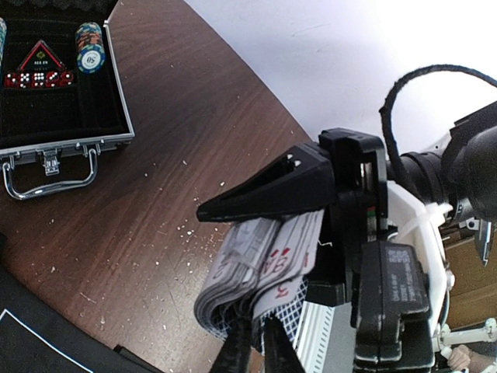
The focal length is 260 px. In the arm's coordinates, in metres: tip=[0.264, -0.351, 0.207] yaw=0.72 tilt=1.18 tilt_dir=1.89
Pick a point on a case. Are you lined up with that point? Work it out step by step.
Case: at (50, 124)
Where the gripper would land if it went straight down: (258, 327)
Offset right in the picture ~ -0.145 m
Offset up in the picture ~ 0.175 m
Picture right, in the arm's axes = (cos(yaw), sin(yaw)) = (cos(0.72), sin(0.72)) = (0.752, 0.659)
Picture up, in the arm's axes = (-sin(yaw), cos(yaw)) = (-0.659, 0.752)
Move = offset right * picture right + offset up * picture up = -0.145 * (0.752, 0.659) + 0.175 * (-0.659, 0.752) = (-0.224, 0.036) m
Goal = tip + move = (0.264, -0.351) + (-0.224, 0.036) = (0.040, -0.315) m
Distance to move = sqrt((-0.224)**2 + 0.036**2) = 0.227 m
Lined up (within 0.02 m)? 0.227 >= 0.02, so no
